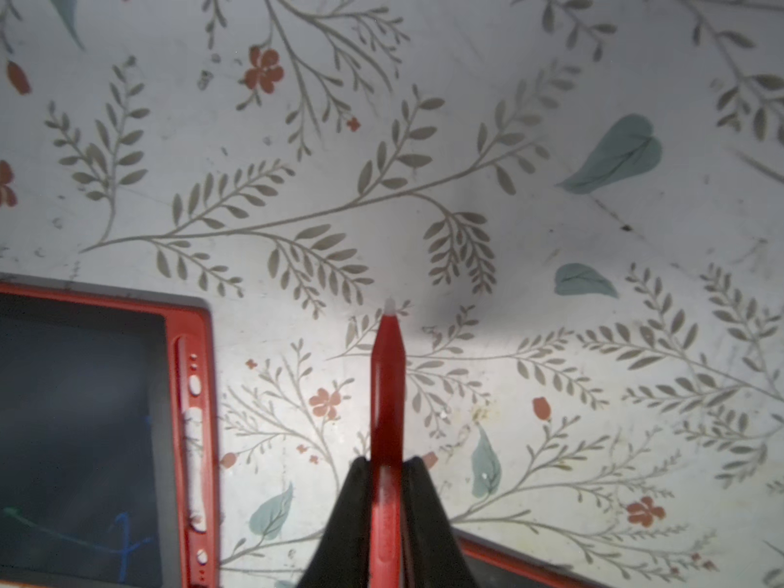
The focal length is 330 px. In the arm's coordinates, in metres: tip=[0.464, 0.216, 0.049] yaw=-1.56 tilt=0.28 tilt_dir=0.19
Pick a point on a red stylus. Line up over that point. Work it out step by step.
Red stylus: at (386, 387)
Going straight down, the gripper lands at: (394, 477)
Error right in the picture ≈ -0.002 m
Error up in the picture ≈ 0.027 m
Picture right, in the arm's axes = (cos(yaw), sin(yaw)) = (cos(-1.56), sin(-1.56)) = (0.011, -1.000)
Picture up, in the arm's axes = (-sin(yaw), cos(yaw)) = (1.000, 0.011)
Move = error right × picture right + error up × picture up = -0.002 × (0.011, -1.000) + 0.027 × (1.000, 0.011) = (0.027, 0.002) m
Goal = tip + move = (0.464, 0.216) + (0.027, 0.002) = (0.491, 0.218) m
Length of the move = √(0.027² + 0.002²) = 0.027 m
Lined up already (within 0.02 m)? 0.027 ≥ 0.02, so no
